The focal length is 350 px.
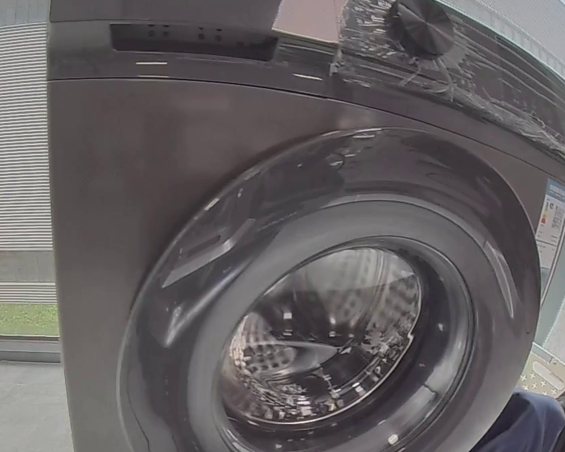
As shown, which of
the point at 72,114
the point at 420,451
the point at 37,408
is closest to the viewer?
the point at 72,114

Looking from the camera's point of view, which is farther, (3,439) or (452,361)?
(3,439)

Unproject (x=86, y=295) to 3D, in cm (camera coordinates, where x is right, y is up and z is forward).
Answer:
(-16.0, -5.4, 25.5)

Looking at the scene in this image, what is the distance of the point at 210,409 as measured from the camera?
0.299 meters

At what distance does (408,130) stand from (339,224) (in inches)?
4.13

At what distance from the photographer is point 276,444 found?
405 millimetres

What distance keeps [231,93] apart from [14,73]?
2.959ft

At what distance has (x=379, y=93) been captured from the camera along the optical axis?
300 mm

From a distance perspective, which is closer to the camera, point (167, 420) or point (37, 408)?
point (167, 420)

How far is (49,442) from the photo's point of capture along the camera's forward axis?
0.578 metres

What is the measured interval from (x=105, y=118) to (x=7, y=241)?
905 mm

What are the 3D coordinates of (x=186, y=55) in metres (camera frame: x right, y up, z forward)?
(-0.061, 0.127, 0.246)

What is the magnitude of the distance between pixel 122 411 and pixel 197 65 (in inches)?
11.44

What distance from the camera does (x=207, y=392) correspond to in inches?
11.47

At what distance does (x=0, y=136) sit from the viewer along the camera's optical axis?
0.776 metres

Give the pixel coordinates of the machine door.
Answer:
[333, 350]

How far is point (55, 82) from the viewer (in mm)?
219

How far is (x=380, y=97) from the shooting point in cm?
30.1
